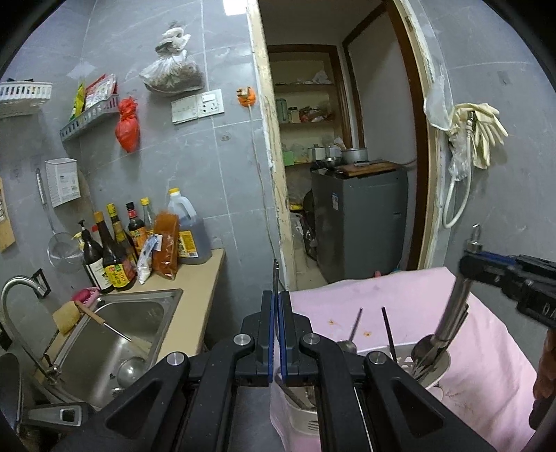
Q: Is the spot at x=138, y=290 farther from the camera than the spot at x=342, y=169, or is it the other way around?
A: the spot at x=342, y=169
Q: Of the spot at x=112, y=368 and the spot at x=227, y=313, which is a longer way from the camera?
A: the spot at x=227, y=313
Q: how far away is the spot at x=284, y=367 from the camera in this shot
I need it in m.
A: 0.068 meters
Q: i need the depth for the spot at x=147, y=346
I need it in m.
A: 0.463 meters
Q: Guess how far the spot at x=177, y=107 is from the lens. I need it in m.
A: 0.528 meters
